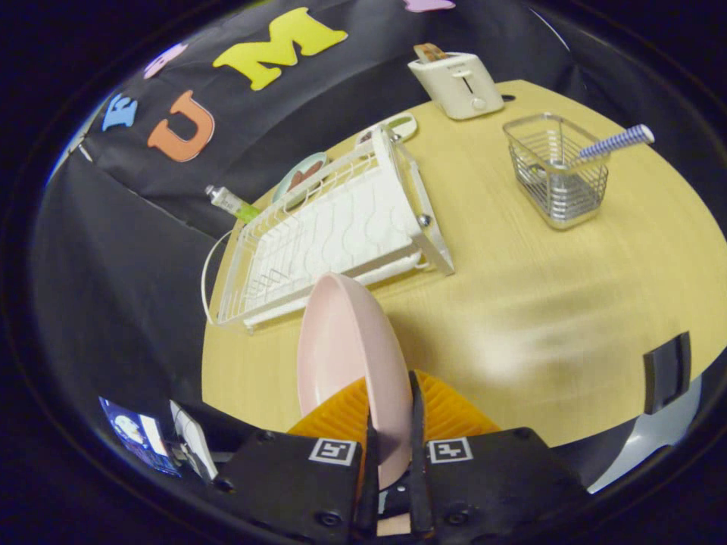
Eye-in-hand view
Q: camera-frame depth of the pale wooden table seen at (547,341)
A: 14.9 centimeters
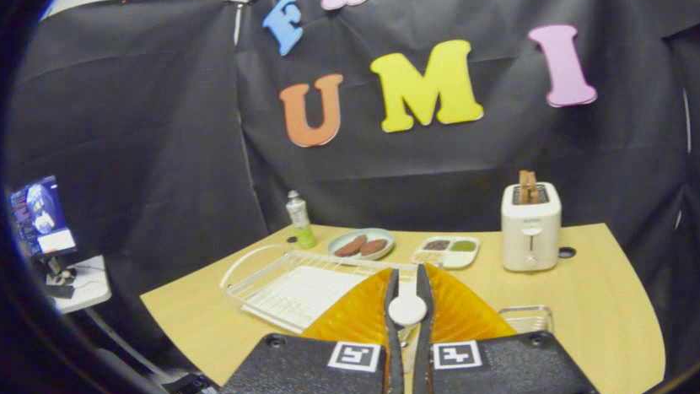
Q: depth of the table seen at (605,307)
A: 26.6 centimeters
